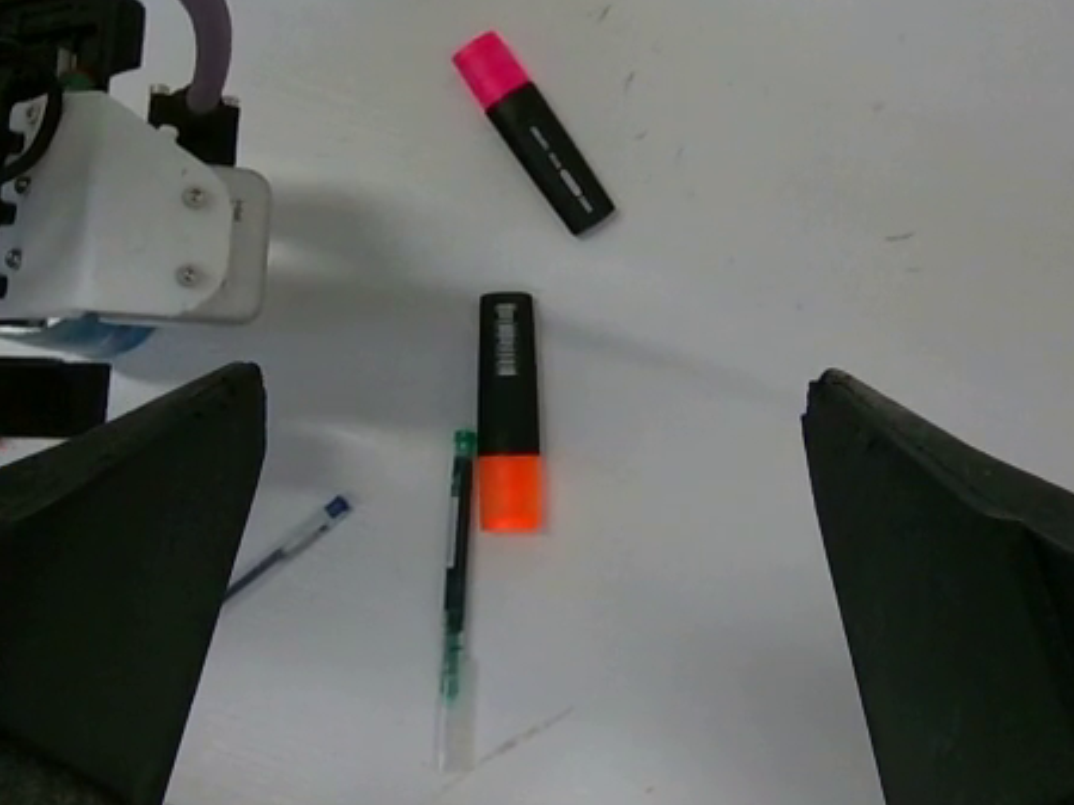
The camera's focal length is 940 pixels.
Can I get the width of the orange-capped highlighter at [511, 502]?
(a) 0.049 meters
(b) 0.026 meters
b
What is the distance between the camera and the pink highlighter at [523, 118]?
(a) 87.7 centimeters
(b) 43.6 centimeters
b
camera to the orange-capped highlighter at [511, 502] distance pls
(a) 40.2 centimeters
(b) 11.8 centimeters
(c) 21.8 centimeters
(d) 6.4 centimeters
a
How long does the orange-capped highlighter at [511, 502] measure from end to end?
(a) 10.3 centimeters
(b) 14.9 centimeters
a
